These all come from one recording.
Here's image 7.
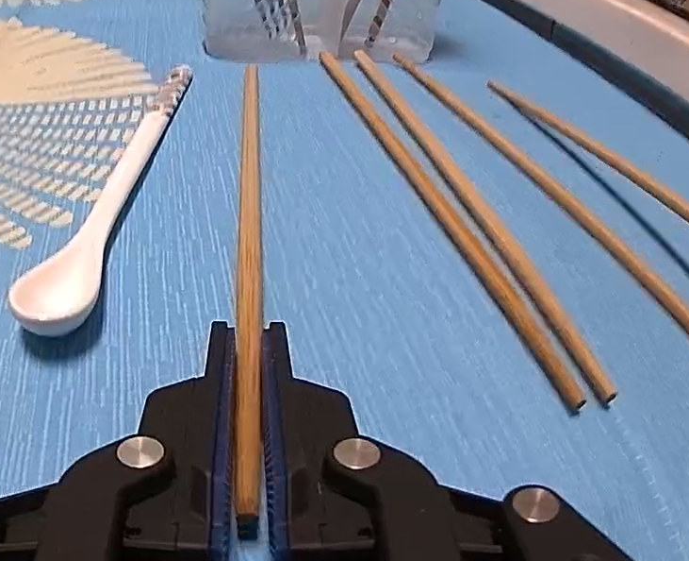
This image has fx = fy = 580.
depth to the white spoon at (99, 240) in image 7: 6 inches
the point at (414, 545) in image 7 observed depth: 3 inches
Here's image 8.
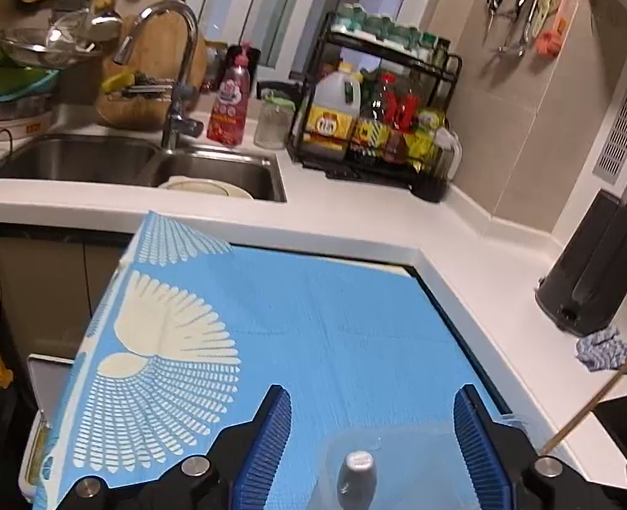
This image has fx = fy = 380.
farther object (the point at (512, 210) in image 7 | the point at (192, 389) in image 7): the point at (512, 210) in image 7
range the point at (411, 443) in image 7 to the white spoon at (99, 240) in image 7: 4 inches
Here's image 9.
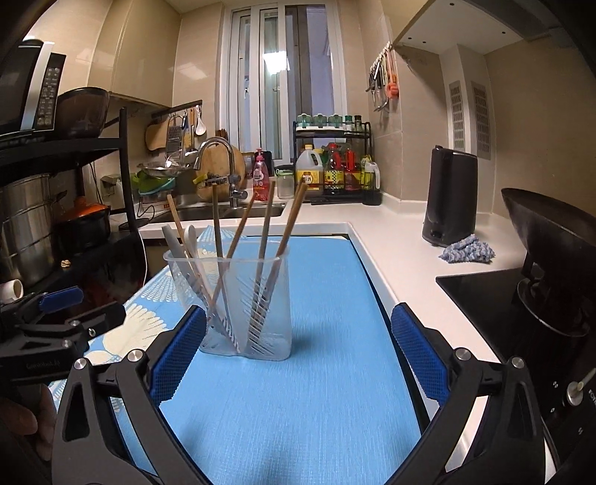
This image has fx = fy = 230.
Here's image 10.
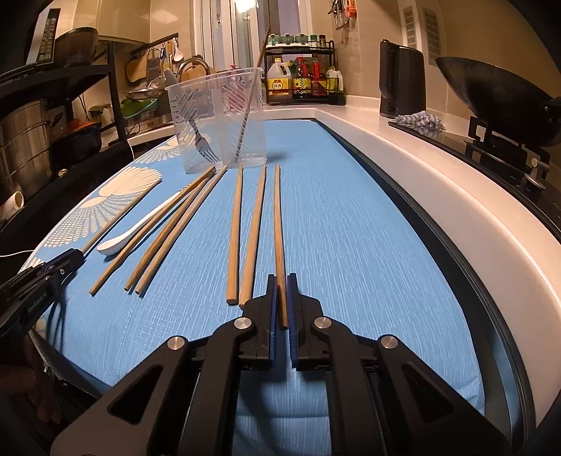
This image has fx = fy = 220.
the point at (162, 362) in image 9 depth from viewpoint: 3 inches
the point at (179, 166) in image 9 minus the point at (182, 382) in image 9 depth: 34 inches
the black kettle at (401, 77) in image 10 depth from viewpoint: 16 inches
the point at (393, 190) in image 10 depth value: 9 inches
